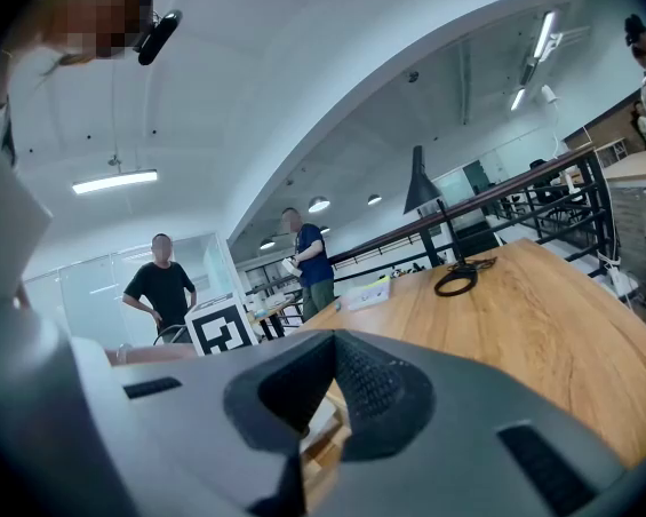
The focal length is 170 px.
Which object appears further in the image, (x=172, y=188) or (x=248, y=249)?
(x=248, y=249)

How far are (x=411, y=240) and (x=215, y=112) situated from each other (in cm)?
695.0

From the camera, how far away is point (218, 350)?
15.4 centimetres

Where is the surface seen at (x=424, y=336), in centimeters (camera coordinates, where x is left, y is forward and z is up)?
(-23.7, 35.5, -18.8)

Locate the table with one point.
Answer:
(510, 319)

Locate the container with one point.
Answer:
(325, 443)

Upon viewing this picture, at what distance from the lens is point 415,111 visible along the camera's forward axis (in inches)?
120.01

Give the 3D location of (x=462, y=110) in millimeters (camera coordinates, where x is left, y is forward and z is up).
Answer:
(-3882, 2964, 4066)

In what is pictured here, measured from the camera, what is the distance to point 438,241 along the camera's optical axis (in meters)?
5.332

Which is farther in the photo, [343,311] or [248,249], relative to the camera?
[248,249]

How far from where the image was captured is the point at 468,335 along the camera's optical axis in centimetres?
27.6

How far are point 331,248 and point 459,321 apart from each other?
8008 mm

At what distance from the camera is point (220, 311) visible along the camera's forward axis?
16.9 centimetres

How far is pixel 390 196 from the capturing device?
636.6 centimetres

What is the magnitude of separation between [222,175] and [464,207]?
386.2 centimetres

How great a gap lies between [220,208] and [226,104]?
214.9 centimetres

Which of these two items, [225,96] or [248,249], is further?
[248,249]

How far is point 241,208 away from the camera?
8.499 ft

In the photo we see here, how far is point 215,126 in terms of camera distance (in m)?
2.152
